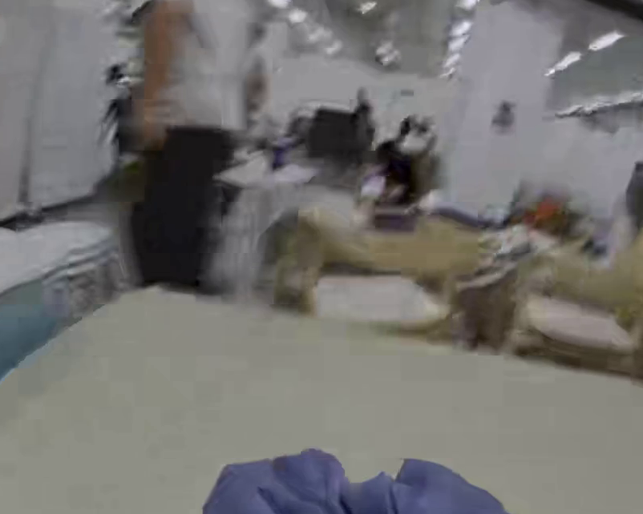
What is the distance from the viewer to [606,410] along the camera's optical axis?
93.6 centimetres

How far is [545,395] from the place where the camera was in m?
0.986

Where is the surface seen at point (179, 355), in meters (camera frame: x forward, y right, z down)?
(0.968, -0.314, 0.199)

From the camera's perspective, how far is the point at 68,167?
12.763 ft

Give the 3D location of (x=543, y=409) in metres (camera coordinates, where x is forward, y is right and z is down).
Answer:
(0.912, 0.503, 0.344)

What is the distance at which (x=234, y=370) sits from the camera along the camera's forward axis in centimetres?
93.9

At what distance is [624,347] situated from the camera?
60.27 inches

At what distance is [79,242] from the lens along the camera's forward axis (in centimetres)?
138.2

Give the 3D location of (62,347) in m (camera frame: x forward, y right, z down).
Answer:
(0.919, -0.580, 0.163)

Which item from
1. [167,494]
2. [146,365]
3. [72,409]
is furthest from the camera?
[146,365]

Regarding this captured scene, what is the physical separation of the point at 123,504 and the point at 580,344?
5.293 feet

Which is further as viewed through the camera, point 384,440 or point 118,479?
point 384,440

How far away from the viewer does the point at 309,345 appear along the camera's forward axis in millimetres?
1103

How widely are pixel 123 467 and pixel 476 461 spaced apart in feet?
1.940

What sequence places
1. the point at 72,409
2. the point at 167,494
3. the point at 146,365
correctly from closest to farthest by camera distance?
the point at 167,494
the point at 72,409
the point at 146,365

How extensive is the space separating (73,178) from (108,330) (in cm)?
358.5

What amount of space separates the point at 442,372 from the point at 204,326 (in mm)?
606

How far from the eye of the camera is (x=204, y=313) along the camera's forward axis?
1.212 meters

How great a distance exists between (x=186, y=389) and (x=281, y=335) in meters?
0.347

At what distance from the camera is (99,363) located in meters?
0.888

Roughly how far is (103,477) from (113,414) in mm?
161

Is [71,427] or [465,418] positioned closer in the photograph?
[71,427]
